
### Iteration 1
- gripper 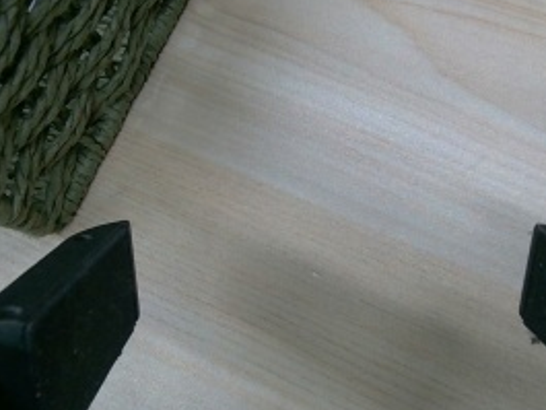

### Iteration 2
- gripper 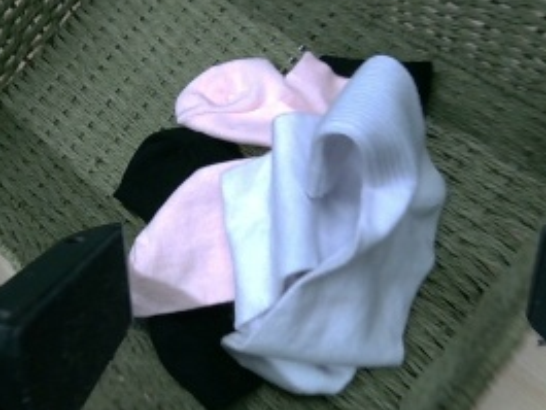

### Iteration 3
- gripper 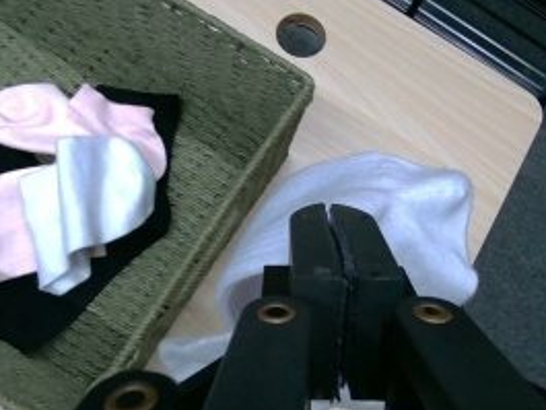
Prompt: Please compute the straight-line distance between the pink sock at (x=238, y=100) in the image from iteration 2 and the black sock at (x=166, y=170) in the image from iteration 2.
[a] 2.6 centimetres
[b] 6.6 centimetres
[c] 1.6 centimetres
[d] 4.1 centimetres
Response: [b] 6.6 centimetres

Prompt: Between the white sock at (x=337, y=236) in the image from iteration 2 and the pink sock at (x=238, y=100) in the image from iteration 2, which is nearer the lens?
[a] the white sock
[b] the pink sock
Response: [a] the white sock


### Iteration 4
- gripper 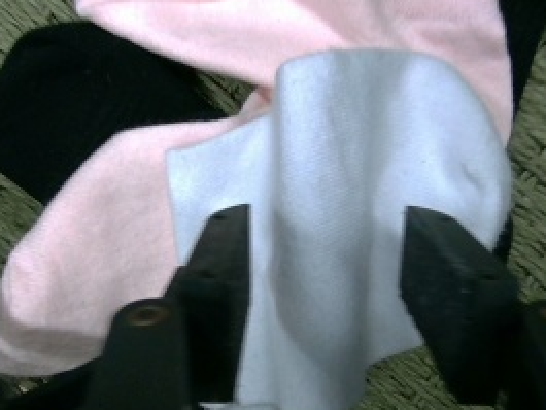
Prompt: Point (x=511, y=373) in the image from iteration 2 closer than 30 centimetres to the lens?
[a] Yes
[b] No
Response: [a] Yes

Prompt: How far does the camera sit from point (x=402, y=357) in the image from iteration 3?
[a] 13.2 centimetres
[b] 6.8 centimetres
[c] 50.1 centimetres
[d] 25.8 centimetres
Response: [b] 6.8 centimetres

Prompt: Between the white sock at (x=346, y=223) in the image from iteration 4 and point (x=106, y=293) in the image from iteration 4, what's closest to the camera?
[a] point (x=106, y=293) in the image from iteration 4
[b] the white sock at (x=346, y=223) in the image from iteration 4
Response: [b] the white sock at (x=346, y=223) in the image from iteration 4

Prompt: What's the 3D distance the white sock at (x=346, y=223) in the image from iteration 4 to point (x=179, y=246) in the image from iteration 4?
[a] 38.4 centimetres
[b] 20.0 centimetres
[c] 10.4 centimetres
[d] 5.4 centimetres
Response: [d] 5.4 centimetres

